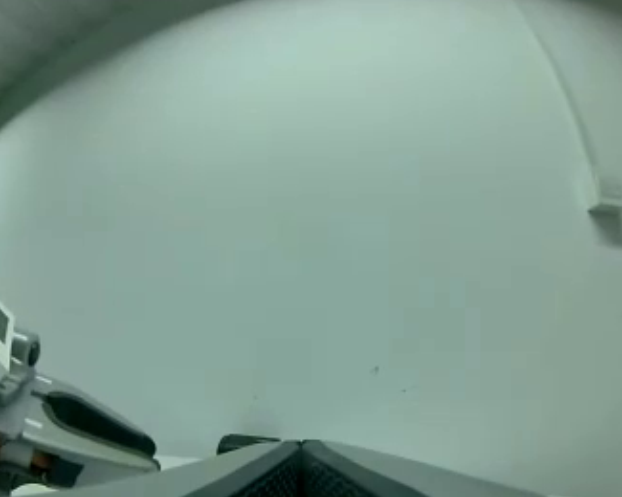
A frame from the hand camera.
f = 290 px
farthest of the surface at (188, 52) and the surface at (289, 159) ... the surface at (188, 52)
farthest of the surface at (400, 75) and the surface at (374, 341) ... the surface at (400, 75)
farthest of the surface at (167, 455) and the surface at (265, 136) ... the surface at (265, 136)
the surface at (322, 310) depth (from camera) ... 56.5 cm
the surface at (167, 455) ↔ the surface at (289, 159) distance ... 74.0 cm
